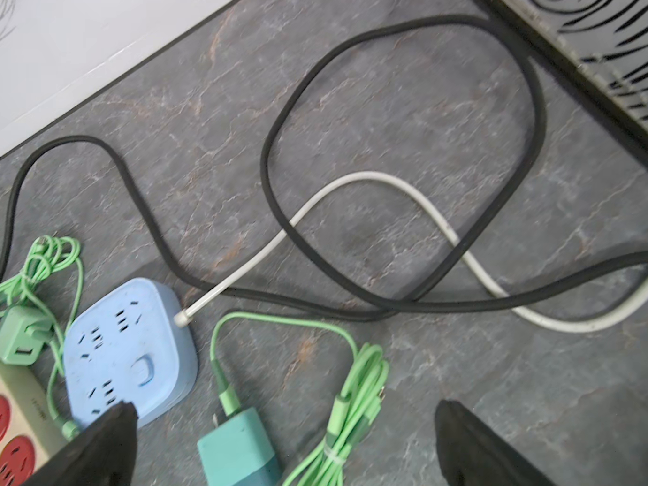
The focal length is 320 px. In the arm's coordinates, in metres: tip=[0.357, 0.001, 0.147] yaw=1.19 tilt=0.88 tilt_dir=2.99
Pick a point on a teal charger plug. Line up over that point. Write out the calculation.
Teal charger plug: at (241, 465)
Going straight down, the gripper lands at: (334, 396)
Offset right in the image ≈ -0.061 m
Offset up in the image ≈ -0.039 m
Image right, in the arm's axes = (cos(yaw), sin(yaw)) = (cos(1.19), sin(1.19)) = (0.372, 0.928)
Image up, in the arm's axes = (-sin(yaw), cos(yaw)) = (-0.928, 0.372)
Move = offset right × image right + offset up × image up = -0.061 × (0.372, 0.928) + (-0.039) × (-0.928, 0.372) = (0.014, -0.071) m
New position = tip + move = (0.357, 0.001) + (0.014, -0.071) = (0.371, -0.070) m
Length of the move = √(0.014² + (-0.071)²) = 0.072 m
Lined up before moving (within 0.02 m)? 0.072 ≥ 0.02, so no
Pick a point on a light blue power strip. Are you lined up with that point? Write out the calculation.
Light blue power strip: at (132, 361)
Going straight down, the gripper lands at: (334, 396)
Offset right in the image ≈ -0.152 m
Offset up in the image ≈ 0.018 m
Image right, in the arm's axes = (cos(yaw), sin(yaw)) = (cos(1.19), sin(1.19)) = (0.372, 0.928)
Image up, in the arm's axes = (-sin(yaw), cos(yaw)) = (-0.928, 0.372)
Move = offset right × image right + offset up × image up = -0.152 × (0.372, 0.928) + 0.018 × (-0.928, 0.372) = (-0.073, -0.134) m
New position = tip + move = (0.357, 0.001) + (-0.073, -0.134) = (0.284, -0.133) m
Length of the move = √((-0.073)² + (-0.134)²) = 0.153 m
Lined up (within 0.02 m)? 0.153 ≥ 0.02, so no
